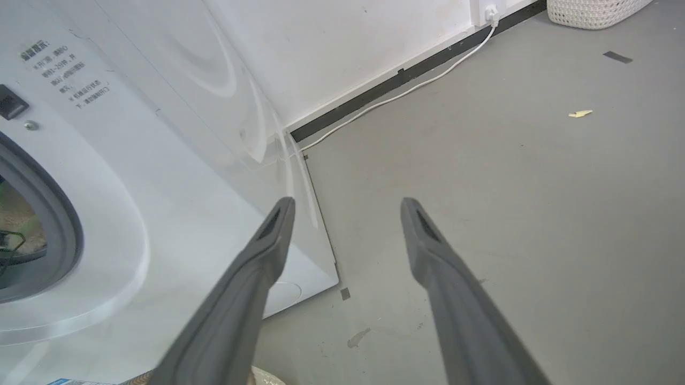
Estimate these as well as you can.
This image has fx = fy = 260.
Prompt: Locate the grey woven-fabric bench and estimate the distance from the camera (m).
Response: I can't answer that: there isn't a grey woven-fabric bench in the photo.

